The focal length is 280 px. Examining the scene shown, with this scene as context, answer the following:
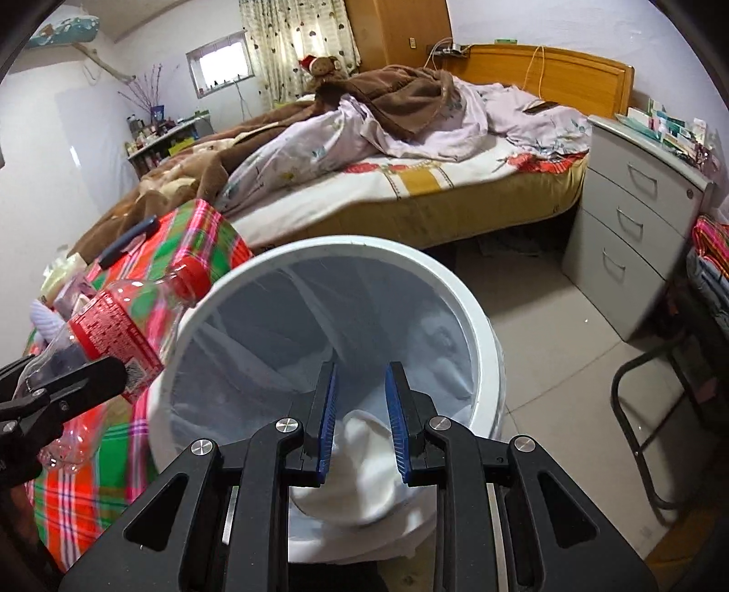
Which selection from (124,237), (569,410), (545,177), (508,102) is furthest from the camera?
(508,102)

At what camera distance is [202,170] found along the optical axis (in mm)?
704

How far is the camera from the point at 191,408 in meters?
0.18

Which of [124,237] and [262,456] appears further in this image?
[124,237]

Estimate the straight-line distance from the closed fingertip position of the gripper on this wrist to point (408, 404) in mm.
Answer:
45

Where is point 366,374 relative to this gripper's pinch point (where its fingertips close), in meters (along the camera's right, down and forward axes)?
(0.009, 0.042, 0.171)

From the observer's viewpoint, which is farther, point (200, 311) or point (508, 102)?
point (508, 102)

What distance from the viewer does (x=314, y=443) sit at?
0.07 m

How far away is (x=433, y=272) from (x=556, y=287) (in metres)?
0.85

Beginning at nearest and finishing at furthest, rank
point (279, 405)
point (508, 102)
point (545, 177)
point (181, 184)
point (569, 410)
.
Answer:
point (279, 405), point (569, 410), point (545, 177), point (181, 184), point (508, 102)

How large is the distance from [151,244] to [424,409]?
46.8 cm

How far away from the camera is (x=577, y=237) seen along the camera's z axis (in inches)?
26.52

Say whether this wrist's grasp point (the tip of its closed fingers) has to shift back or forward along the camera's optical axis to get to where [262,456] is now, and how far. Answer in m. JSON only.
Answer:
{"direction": "back", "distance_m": 0.066}

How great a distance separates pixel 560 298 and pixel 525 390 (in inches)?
14.31

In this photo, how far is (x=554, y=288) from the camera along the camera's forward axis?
768mm

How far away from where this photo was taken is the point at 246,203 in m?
0.60

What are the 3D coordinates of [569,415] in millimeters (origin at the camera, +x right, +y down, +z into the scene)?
(525, 281, 505)

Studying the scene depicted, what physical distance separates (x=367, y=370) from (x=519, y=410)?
495mm

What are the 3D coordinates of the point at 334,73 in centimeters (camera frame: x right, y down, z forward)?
(-19.7, -196.6, 181.0)

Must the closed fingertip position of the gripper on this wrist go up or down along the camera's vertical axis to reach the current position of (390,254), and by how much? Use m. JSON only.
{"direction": "up", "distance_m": 0.074}

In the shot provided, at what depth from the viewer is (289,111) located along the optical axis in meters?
1.18

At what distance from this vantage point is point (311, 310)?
0.28 meters

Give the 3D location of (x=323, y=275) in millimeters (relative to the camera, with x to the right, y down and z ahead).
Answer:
(-31, -25, 255)

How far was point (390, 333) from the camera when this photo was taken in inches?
10.11

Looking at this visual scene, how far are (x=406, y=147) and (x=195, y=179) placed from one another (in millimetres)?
634

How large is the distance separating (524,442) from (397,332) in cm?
18.7

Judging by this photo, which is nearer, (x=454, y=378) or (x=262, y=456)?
(x=262, y=456)
